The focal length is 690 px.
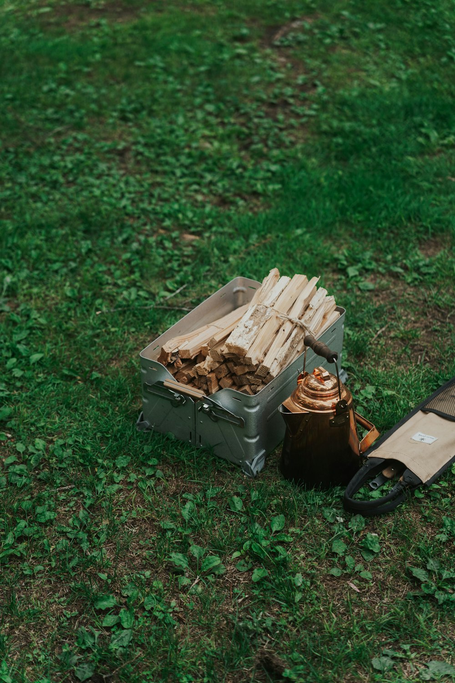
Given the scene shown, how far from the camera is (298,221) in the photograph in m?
6.20

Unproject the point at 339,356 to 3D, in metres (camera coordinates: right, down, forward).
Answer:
(0.73, 0.10, 4.49)

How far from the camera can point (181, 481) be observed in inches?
155

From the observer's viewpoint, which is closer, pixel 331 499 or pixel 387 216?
pixel 331 499

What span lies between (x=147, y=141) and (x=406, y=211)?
118 inches

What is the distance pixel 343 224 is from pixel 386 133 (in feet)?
5.59

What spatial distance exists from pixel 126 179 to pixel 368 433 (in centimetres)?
419

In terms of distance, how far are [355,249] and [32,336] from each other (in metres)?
2.75

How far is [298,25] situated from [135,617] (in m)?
8.75

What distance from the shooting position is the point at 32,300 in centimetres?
552

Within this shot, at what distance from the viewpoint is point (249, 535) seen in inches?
139

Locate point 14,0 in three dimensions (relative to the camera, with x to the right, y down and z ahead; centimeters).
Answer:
(-347, -556, 1122)

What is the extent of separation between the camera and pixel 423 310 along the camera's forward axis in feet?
17.3

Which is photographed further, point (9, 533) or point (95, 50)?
point (95, 50)

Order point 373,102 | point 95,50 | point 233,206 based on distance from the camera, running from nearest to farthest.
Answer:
point 233,206 < point 373,102 < point 95,50

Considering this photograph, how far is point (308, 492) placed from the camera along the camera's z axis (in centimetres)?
373

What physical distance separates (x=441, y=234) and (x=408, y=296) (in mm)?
940

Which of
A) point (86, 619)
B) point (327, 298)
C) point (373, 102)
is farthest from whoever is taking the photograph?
point (373, 102)

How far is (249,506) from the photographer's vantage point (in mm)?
3688

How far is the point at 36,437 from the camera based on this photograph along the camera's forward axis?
426 cm

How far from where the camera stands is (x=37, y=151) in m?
7.48

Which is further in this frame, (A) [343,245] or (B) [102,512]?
(A) [343,245]

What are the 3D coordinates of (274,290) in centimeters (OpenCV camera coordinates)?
(29, -31, 425)
